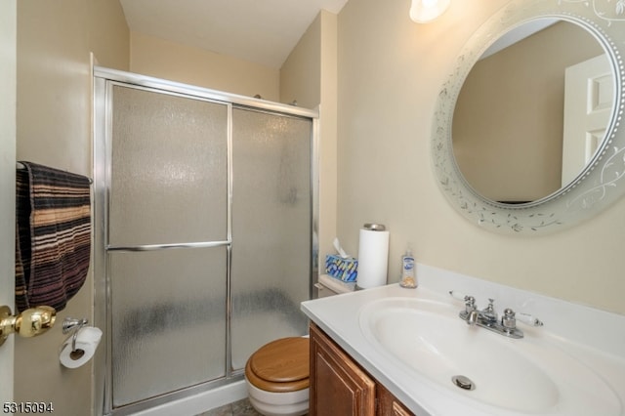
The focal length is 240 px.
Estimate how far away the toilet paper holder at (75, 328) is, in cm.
93.4
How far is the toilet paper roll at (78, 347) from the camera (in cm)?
94.7
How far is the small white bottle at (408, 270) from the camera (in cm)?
111.7
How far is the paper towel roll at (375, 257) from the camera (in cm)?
125.4
